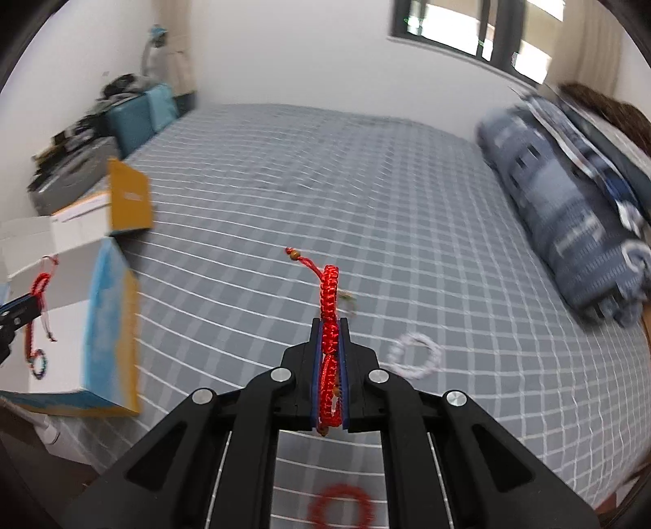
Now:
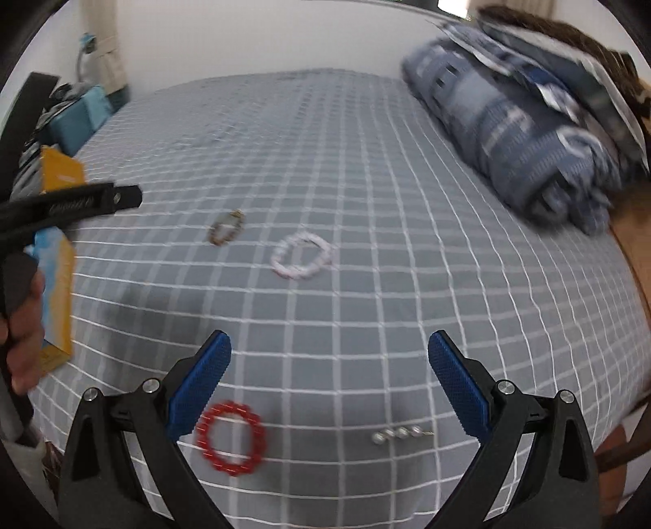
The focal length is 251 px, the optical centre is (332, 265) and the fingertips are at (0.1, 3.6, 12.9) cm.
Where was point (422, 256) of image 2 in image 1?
[505, 360]
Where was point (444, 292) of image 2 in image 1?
[517, 393]
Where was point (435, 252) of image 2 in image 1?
[513, 355]
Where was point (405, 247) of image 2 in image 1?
[492, 351]
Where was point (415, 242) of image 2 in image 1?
[501, 348]
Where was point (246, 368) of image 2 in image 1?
[366, 455]
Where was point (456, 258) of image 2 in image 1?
[528, 362]
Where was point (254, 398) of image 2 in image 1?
[368, 481]
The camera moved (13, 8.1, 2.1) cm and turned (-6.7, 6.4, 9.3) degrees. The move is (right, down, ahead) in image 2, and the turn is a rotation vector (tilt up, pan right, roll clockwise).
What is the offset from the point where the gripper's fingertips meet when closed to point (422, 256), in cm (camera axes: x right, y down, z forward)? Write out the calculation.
In image 1: (505, 360)
Lens distortion: too large to triangulate
Estimated depth ~ 32.5 cm
Right of the camera ~ 12.3 cm
Down from the camera ~ -1.2 cm
From the fingertips = (right, down, depth) - fingertips = (12.3, -1.2, 32.5) - (0.1, 3.6, 12.9) = (12.2, -4.8, 19.6) cm
Is that point where the fingertips would close? no
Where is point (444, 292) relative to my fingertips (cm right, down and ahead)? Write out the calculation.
In image 1: (517, 393)
Lens distortion: too large to triangulate
Estimated depth ~ 29.2 cm
Right of the camera ~ 14.2 cm
Down from the camera ~ 3.4 cm
From the fingertips = (right, down, depth) - fingertips = (14.2, 3.4, 29.2) - (0.1, 3.6, 12.9) = (14.1, -0.2, 16.3) cm
Is that point where the fingertips would close? no
